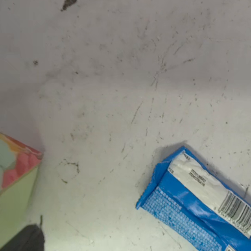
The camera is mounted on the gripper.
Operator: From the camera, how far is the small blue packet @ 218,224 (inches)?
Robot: ~9 in
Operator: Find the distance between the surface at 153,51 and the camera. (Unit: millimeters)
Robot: ~250 mm
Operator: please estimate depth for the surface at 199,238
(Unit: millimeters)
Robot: ~222 mm
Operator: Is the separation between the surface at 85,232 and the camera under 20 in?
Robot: yep
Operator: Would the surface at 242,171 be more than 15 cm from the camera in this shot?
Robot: yep
